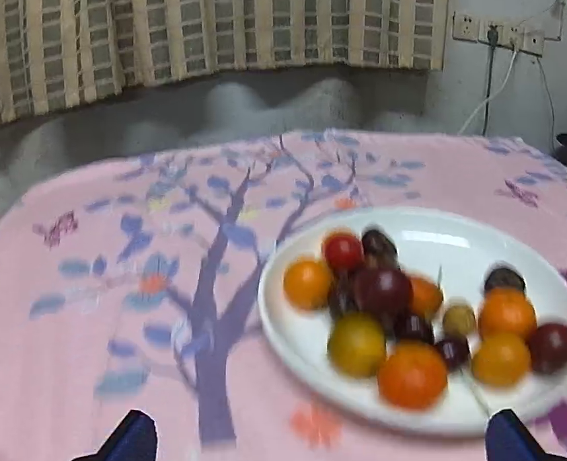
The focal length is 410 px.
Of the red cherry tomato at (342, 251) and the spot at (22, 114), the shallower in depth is the red cherry tomato at (342, 251).
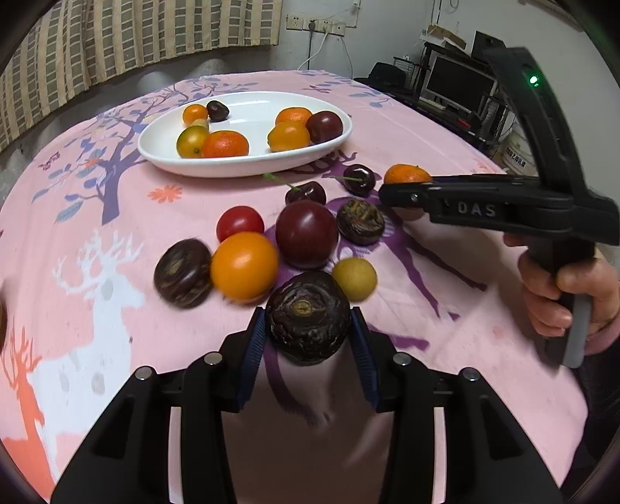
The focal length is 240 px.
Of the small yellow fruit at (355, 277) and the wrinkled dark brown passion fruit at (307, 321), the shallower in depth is the wrinkled dark brown passion fruit.
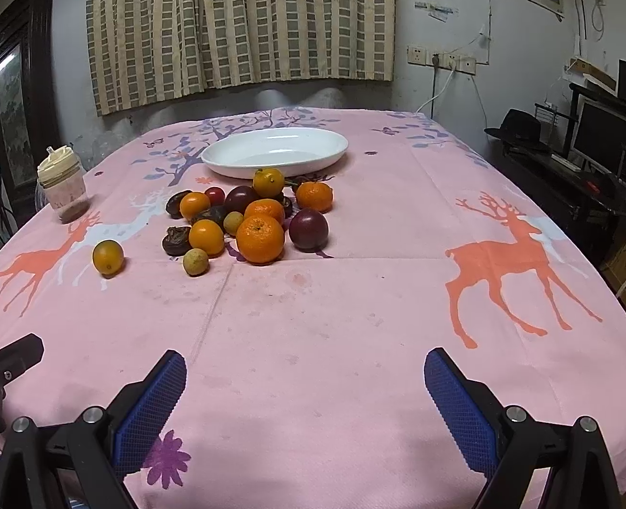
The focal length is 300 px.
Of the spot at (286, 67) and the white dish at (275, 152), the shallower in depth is the white dish at (275, 152).
